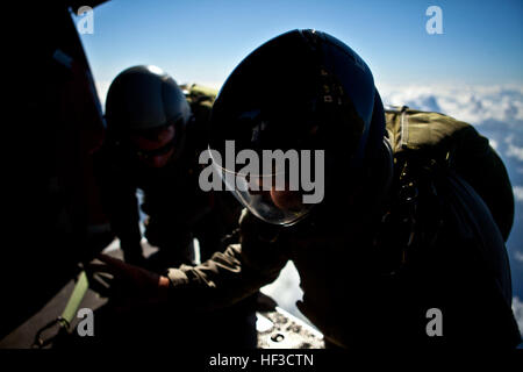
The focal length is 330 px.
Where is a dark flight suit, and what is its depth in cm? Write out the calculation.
Pixel: (164, 195)
Edge pixels: (152, 267), (192, 88)
Size in pixels = √((192 - 152)² + (267 - 88)²) = 183 px
Physical size ≈ 66.8 cm
Distance = focal length × physical size / size in pixels = 330 × 66.8 / 183 = 120.5 cm
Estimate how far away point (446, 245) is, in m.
0.458
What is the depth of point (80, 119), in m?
1.686
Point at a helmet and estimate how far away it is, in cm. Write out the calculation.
Pixel: (298, 119)
Edge pixels: (246, 207), (344, 44)
Size in pixels = √((344 - 246)² + (207 - 44)²) = 190 px
Physical size ≈ 27.5 cm
Distance = focal length × physical size / size in pixels = 330 × 27.5 / 190 = 47.8 cm
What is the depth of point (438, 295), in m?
0.468
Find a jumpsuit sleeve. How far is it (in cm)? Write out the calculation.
Pixel: (228, 274)
Edge pixels: (173, 295), (286, 254)
Size in pixels = √((286 - 173)² + (295 - 254)²) = 120 px
Physical size ≈ 25.1 cm
Distance = focal length × physical size / size in pixels = 330 × 25.1 / 120 = 69.0 cm
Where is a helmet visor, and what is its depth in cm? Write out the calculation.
Pixel: (266, 194)
Edge pixels: (213, 166), (307, 213)
Size in pixels = √((307 - 213)² + (213 - 166)²) = 105 px
Physical size ≈ 16.7 cm
Distance = focal length × physical size / size in pixels = 330 × 16.7 / 105 = 52.5 cm
